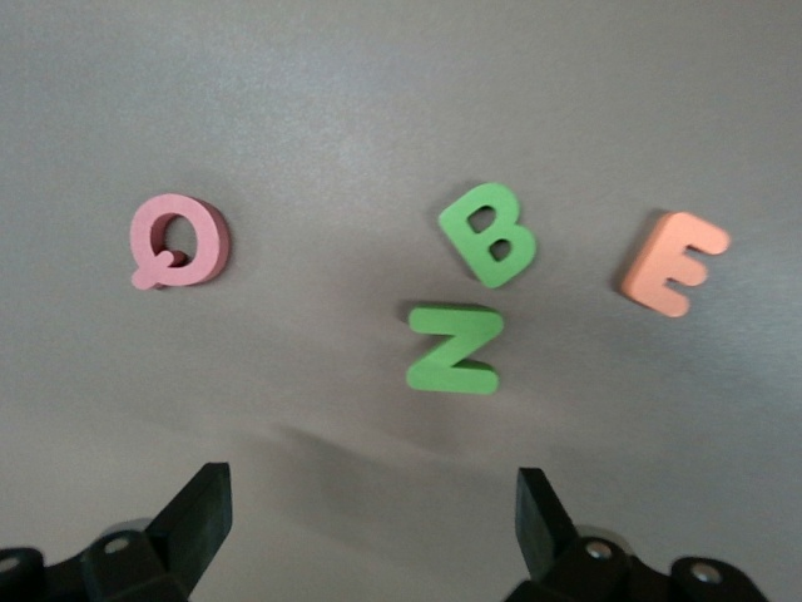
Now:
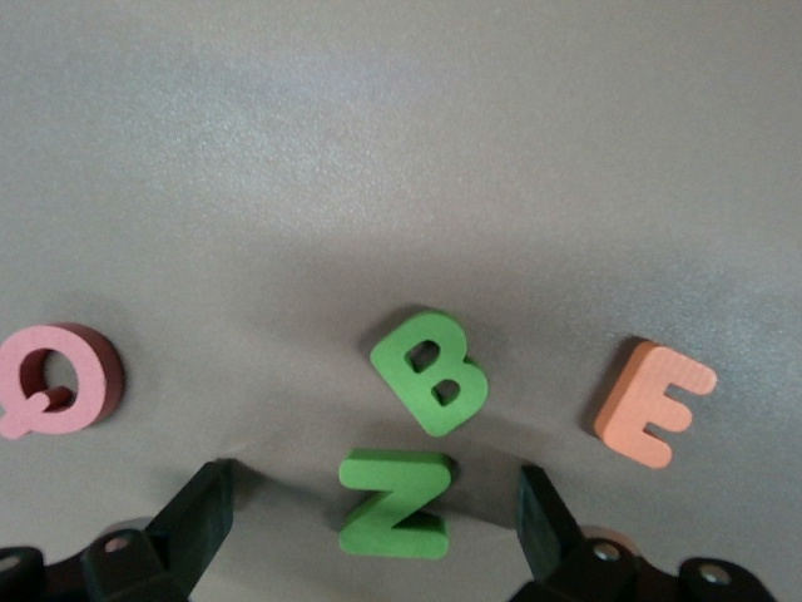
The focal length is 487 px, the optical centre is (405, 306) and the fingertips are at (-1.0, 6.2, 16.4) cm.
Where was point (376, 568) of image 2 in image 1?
[437, 402]
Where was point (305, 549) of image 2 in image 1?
[377, 387]
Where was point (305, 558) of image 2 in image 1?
[377, 395]
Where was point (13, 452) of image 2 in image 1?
[139, 305]
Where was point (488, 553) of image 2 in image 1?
[531, 393]
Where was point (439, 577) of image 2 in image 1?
[488, 412]
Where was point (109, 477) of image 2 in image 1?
[216, 327]
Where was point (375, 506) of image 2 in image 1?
[439, 347]
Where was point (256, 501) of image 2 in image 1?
[339, 345]
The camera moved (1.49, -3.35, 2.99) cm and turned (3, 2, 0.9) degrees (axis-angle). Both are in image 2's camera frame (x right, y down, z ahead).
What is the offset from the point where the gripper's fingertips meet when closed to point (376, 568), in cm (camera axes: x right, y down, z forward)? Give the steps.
In image 1: (437, 402)
Lens distortion: small
Without the rotation = (437, 402) rotated by (-3, -2, -0.9) degrees = (422, 428)
Parallax in y = 428 - 568 = -140 px
Pixels from centre = 428 - 306 = 122 px
Depth = (focal length × move down - pixels from centre × move ahead) / parallax = (487 × (-3.35) - 122 × 2.99) / (-140) = (-1631.45 - 364.78) / (-140) = -1996.23 / (-140) = 14.3 cm
Right of the camera = (x - centre x) × depth / focal length = (376 - 405) × 14.3 / 487 = -0.9 cm
Down from the camera = (y - centre y) × depth / focal length = (568 - 306) × 14.3 / 487 = 7.7 cm
Offset = (right, down, depth) - fingertips = (-0.9, 7.7, 14.3) - (-1.0, 6.2, 16.4) = (0.1, 1.5, -2.1) cm
Between the fingers? maybe
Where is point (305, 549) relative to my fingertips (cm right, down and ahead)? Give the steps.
In image 1: (377, 387)
Lens distortion: small
Without the rotation = (377, 387) rotated by (-3, -2, -0.9) degrees = (361, 414)
Parallax in y = 414 - 549 = -135 px
Pixels from centre = 414 - 306 = 108 px
Depth = (focal length × move down - pixels from centre × move ahead) / parallax = (487 × (-3.35) - 108 × 2.99) / (-135) = (-1631.45 - 322.92) / (-135) = -1954.37 / (-135) = 14.5 cm
Right of the camera = (x - centre x) × depth / focal length = (305 - 405) × 14.5 / 487 = -3.0 cm
Down from the camera = (y - centre y) × depth / focal length = (549 - 306) × 14.5 / 487 = 7.2 cm
Offset = (right, down, depth) - fingertips = (-3.0, 7.2, 14.5) - (-1.0, 6.2, 16.4) = (-2.0, 1.0, -1.9) cm
Between the fingers? yes
